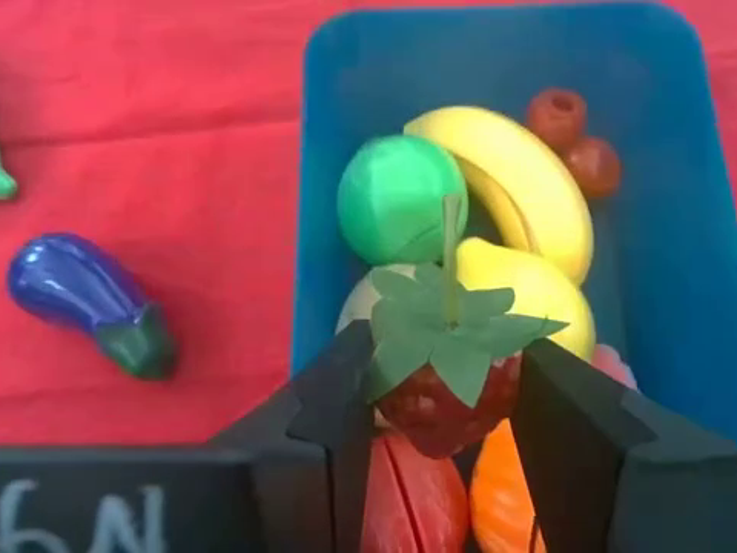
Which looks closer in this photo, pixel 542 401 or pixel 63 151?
pixel 542 401

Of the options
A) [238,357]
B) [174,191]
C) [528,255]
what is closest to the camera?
[528,255]

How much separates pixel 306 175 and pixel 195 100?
4.70 inches

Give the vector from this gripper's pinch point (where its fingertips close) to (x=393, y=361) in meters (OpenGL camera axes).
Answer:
(-0.011, 0.003, 0.020)

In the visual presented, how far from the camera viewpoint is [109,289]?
0.189 m

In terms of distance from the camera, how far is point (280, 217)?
21.9 cm

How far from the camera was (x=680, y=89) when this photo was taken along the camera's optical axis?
0.504 feet

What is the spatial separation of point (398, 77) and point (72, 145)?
0.160m

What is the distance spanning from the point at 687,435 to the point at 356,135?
169mm

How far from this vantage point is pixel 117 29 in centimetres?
25.4

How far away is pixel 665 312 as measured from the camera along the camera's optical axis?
0.164 metres

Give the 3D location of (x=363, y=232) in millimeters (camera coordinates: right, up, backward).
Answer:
(-2, 15, -176)

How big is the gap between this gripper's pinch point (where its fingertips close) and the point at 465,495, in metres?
0.066

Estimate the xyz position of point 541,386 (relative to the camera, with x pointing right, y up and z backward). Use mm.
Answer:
(28, -18, -80)

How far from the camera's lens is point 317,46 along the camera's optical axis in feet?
0.537

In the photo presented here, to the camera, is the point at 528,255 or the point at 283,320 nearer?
the point at 528,255

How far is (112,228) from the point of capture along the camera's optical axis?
0.226m

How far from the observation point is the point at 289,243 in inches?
8.50

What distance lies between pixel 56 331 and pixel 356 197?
14.4cm

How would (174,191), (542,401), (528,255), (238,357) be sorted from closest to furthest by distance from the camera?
(542,401), (528,255), (238,357), (174,191)

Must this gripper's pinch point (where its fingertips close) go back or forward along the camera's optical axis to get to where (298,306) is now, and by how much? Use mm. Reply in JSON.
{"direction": "forward", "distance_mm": 30}

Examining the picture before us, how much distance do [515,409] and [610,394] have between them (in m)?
0.023

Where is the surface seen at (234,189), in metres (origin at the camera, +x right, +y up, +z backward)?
(-0.060, 0.039, -0.225)

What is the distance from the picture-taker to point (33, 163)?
23.7 centimetres

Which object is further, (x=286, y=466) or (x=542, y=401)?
(x=542, y=401)

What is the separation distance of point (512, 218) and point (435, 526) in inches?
4.17

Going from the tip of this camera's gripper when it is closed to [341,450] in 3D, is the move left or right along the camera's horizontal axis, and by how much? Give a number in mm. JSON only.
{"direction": "left", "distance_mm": 19}
